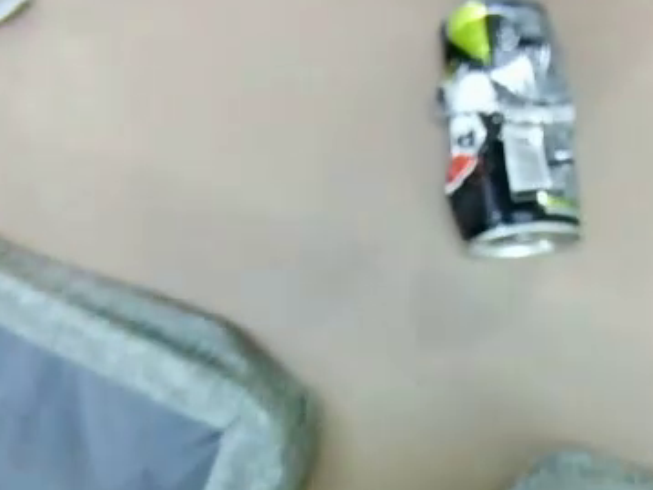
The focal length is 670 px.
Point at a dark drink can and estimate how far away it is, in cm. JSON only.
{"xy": [504, 124], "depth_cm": 26.6}
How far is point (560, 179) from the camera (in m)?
0.26
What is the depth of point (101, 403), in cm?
29.5
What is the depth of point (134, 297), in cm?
28.6
